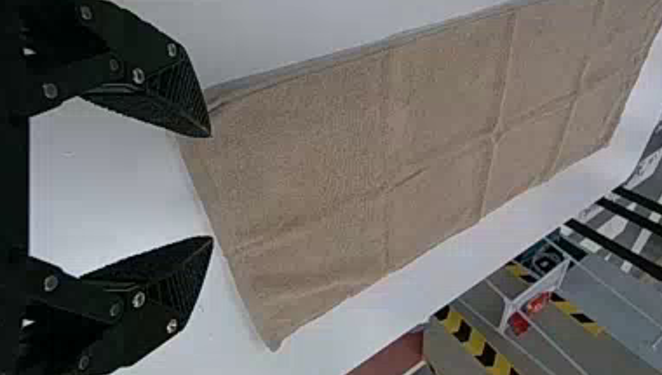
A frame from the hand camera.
The spot at (x=138, y=131) lies at roughly 28 cm from the camera.
Measured from the camera, the towel at (x=345, y=168) is 40 cm away.
Of the spot at (x=657, y=320) and the spot at (x=506, y=70), the more distant from the viewpoint is the spot at (x=657, y=320).
Of the spot at (x=446, y=356) and the spot at (x=225, y=283), the one in front from the camera's view is the spot at (x=225, y=283).
